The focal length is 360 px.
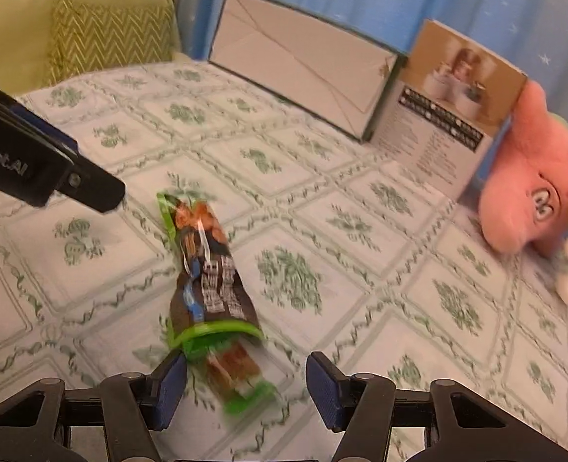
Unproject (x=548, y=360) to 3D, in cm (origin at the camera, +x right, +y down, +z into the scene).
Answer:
(23.5, 10.2, 24.7)

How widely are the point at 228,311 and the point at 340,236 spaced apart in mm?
129

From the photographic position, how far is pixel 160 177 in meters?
0.261

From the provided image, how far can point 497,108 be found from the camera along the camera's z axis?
0.350 meters

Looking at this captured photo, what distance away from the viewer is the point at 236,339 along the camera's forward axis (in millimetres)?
162

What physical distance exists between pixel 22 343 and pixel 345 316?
17.6 centimetres

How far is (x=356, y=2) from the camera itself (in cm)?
72.0

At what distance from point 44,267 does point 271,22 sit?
0.420 metres

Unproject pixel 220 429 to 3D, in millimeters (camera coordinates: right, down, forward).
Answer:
(-26, 84, 140)

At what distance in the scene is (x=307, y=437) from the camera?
0.149 m

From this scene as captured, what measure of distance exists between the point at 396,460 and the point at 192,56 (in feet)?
4.613

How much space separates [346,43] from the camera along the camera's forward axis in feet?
1.319

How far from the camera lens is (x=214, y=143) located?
0.320 meters

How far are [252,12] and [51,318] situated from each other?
1.523 feet

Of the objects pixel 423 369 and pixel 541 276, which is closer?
pixel 423 369

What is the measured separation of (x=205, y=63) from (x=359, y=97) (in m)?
0.248

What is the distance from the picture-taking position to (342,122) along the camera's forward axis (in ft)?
1.444

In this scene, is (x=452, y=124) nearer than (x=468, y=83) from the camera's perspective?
No

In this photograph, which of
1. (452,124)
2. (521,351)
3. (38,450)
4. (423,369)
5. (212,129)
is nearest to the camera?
(38,450)

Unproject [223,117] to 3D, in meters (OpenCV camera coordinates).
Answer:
(-0.061, -0.119, 0.371)

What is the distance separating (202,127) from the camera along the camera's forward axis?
339 mm

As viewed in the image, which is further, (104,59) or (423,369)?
(104,59)

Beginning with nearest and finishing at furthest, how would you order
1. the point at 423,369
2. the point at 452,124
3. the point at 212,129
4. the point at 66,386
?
the point at 66,386 < the point at 423,369 < the point at 212,129 < the point at 452,124
